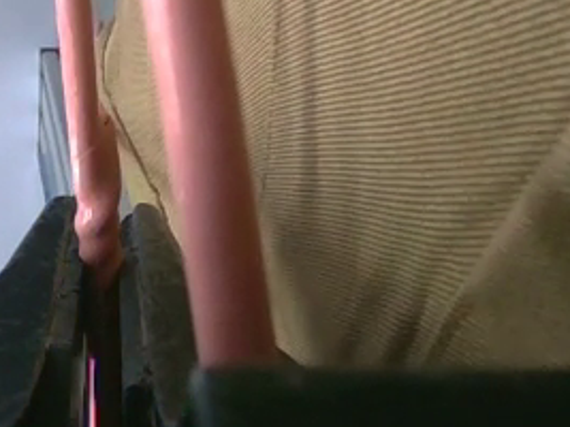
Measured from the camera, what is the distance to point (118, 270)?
11.3cm

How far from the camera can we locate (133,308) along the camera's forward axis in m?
0.098

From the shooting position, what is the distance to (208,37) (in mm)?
77

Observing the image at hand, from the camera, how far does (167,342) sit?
88 millimetres

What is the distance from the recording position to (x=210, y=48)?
7.7cm
